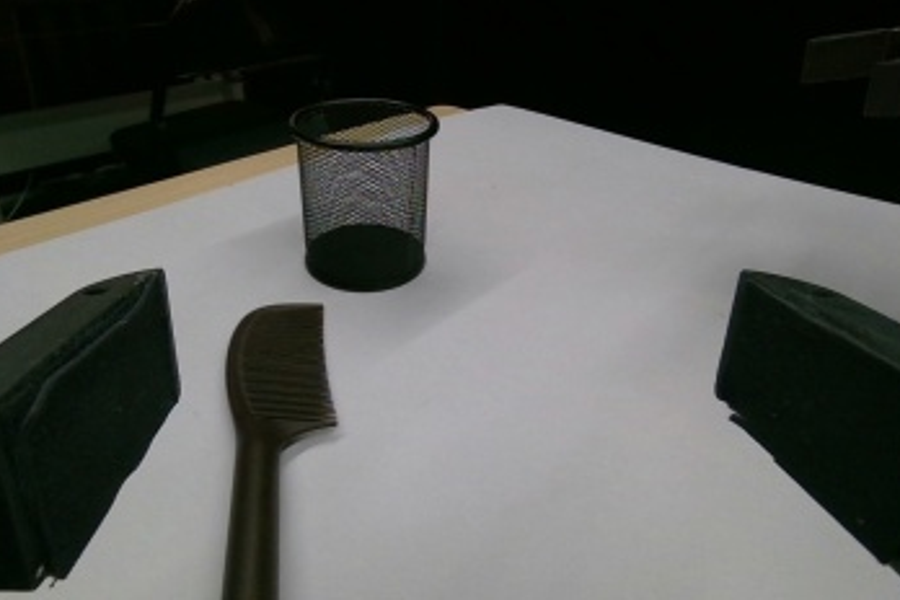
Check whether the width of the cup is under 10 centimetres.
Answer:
yes
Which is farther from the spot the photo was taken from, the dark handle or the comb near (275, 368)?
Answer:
the comb
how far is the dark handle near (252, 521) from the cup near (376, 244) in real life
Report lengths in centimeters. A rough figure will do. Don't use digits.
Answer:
eighteen centimetres
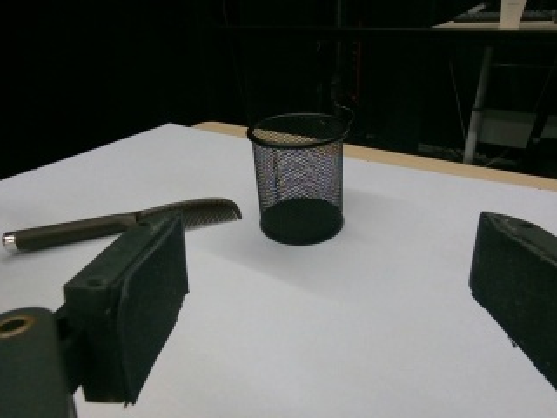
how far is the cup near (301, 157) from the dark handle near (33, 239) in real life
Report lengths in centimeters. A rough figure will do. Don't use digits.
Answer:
twenty-six centimetres
